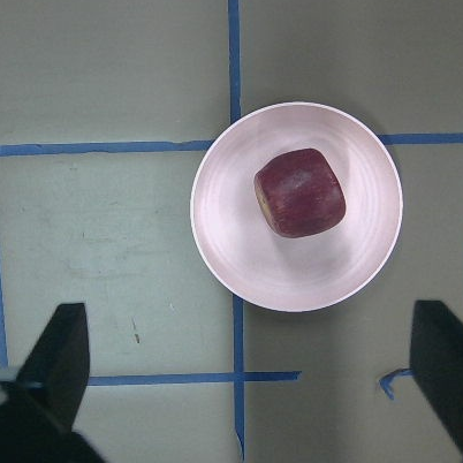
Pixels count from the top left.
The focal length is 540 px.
### Depth to the plate at pixel column 293, row 272, please. Report lengths in mm. A rough figure will do.
526

### Planning a pinch grasp on the plate at pixel column 293, row 272: how wide is it? Report lengths in mm. A rough figure will do.
196

